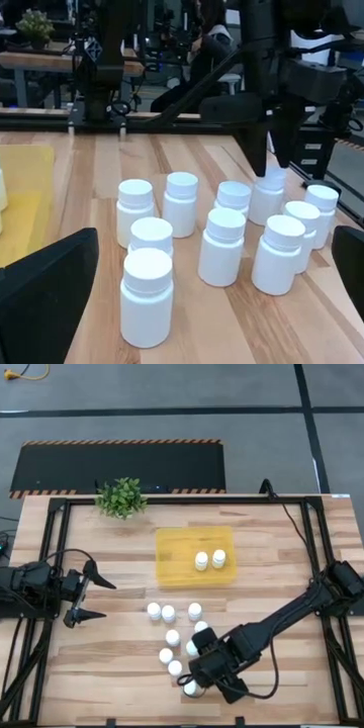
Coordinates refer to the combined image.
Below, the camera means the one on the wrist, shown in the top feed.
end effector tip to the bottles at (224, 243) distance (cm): 19.6
